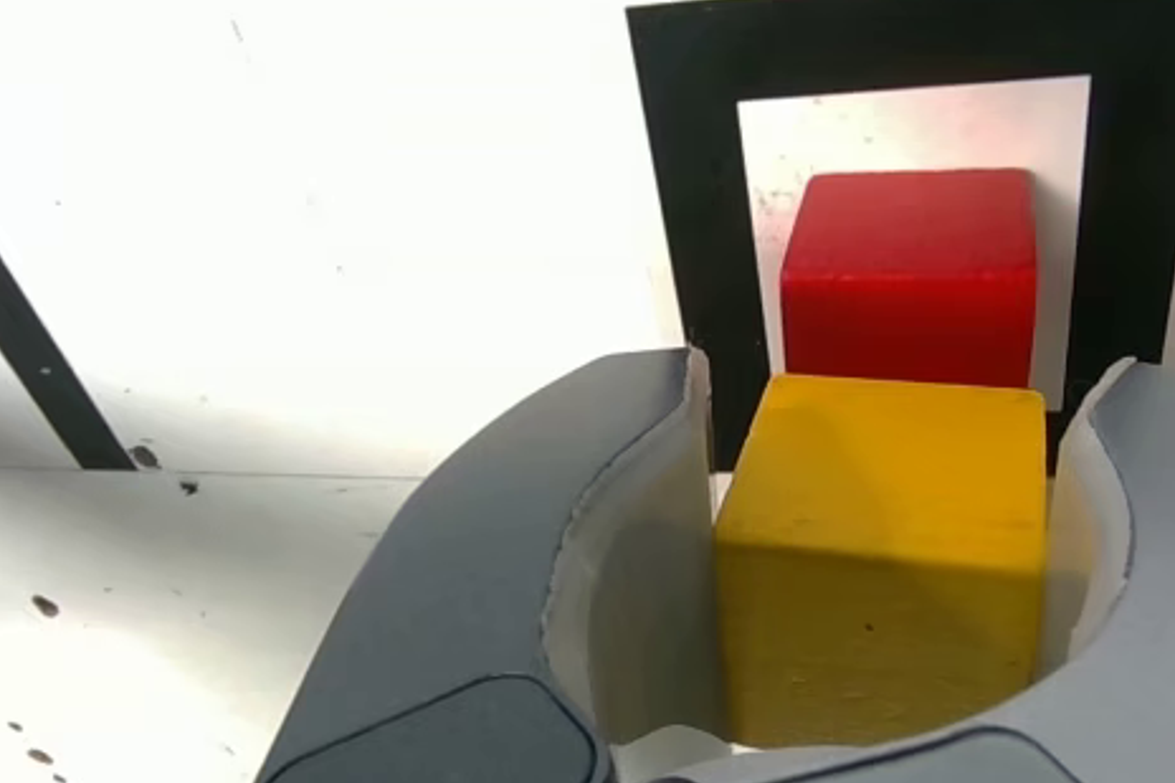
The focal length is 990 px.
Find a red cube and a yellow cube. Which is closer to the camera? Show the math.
Red cube: pixel (912, 277), depth ~ 15.5 cm
Yellow cube: pixel (882, 556), depth ~ 11.1 cm
Depths: 11.1 < 15.5
Answer: yellow cube
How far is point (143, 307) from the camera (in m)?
0.242
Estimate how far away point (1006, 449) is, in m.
0.123
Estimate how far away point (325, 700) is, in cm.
7.6
